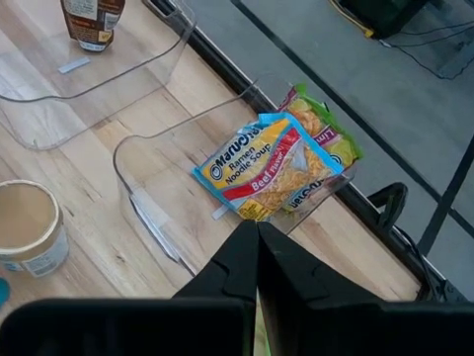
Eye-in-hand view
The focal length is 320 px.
<question>Making a two-panel strip of the brown packet at 92,15 and the ramen packet at 272,159 arranged as they are in the photo, which panel goes on the left, the ramen packet at 272,159 or the brown packet at 92,15? Return JSON.</question>
<answer>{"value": "the brown packet"}</answer>
<question>If you flipped this picture across its vertical axis, on which side of the brown packet at 92,15 would the ramen packet at 272,159 be: right or left? Return JSON.</question>
<answer>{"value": "left"}</answer>
